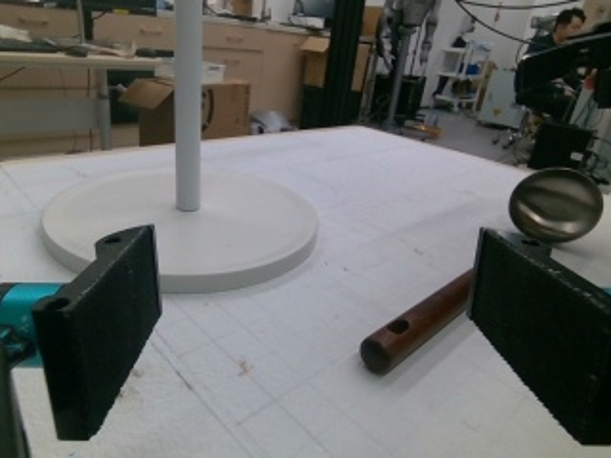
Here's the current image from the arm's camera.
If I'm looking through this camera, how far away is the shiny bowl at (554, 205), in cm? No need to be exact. I'd say 39 cm.
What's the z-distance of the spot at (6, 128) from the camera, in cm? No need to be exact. 161 cm, roughly.
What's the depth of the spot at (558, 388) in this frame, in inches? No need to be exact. It's 3 in away.
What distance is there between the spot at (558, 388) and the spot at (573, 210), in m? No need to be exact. About 0.36 m.
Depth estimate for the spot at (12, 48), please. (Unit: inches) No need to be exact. 50 in from the camera.
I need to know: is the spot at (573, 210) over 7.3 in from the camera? yes
